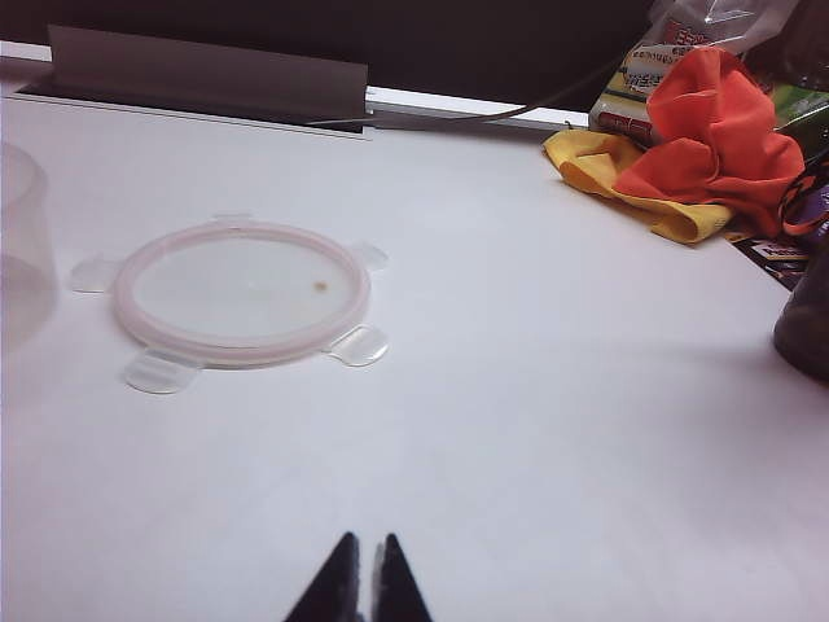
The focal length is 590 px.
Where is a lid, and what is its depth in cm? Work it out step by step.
Pixel: (231, 292)
Edge pixels: (114, 293), (368, 293)
Apparent size = 368 − 114 = 254 px
Real size ≈ 14.7 cm
Distance = focal length × real size ÷ apparent size = 590 × 14.7 ÷ 254 = 34.1 cm
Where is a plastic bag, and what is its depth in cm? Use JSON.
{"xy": [732, 25], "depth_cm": 59.9}
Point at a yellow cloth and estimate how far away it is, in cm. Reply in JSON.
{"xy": [588, 158], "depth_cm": 60.7}
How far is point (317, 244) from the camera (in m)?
0.419
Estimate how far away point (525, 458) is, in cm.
28.4
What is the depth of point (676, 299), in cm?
43.3
